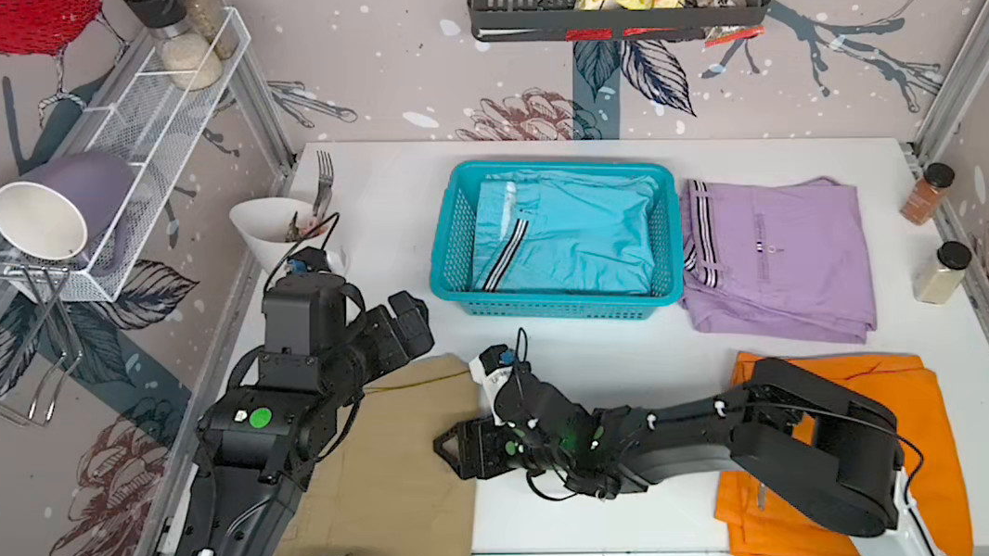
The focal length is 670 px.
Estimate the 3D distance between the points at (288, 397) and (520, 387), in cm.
26.5
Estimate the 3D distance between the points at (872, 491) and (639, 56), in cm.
81.2
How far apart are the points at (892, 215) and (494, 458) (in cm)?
77.1
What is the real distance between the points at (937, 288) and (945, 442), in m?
0.23
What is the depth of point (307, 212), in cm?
102.3
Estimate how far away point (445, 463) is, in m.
0.82
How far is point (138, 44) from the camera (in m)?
0.87
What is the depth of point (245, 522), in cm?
45.5
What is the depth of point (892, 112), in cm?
123.0
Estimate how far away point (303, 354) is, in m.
0.54
